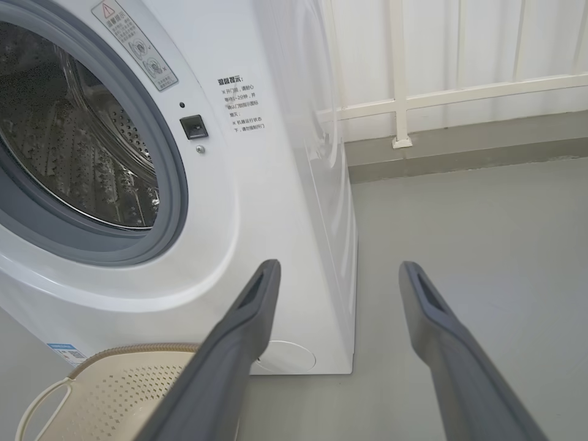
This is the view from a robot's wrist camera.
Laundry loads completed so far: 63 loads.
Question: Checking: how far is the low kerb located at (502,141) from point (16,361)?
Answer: 140.1 cm

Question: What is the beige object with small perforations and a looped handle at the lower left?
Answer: A basket

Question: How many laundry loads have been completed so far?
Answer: 63 loads

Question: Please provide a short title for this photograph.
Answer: Gripper Beside an Open Front-Loading Washer

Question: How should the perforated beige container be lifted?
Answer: Grasp it by its looped handle.

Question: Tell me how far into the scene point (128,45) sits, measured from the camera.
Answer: 27.5 cm

